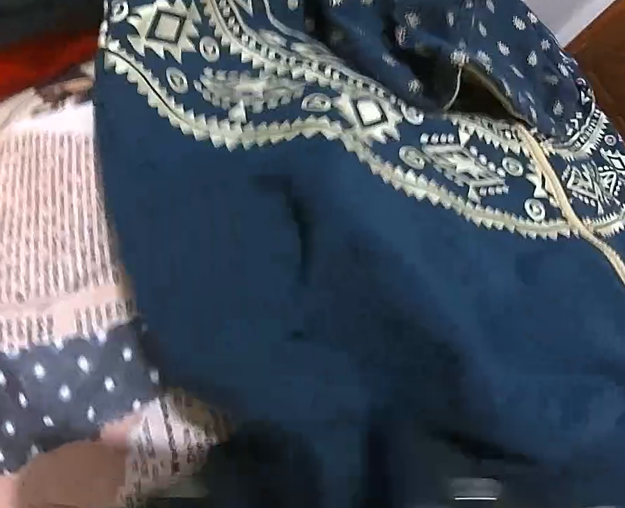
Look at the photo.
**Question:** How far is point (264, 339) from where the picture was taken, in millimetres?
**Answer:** Approximately 124 millimetres.

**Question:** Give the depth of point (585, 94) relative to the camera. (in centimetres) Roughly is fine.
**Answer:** I'd estimate 33 centimetres.

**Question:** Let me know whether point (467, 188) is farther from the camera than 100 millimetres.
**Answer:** Yes

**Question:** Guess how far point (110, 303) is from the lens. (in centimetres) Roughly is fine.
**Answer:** I'd say 13 centimetres.

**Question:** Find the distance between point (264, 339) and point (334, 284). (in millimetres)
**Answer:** Best guess: 27 millimetres.

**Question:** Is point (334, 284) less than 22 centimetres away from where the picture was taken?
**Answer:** Yes

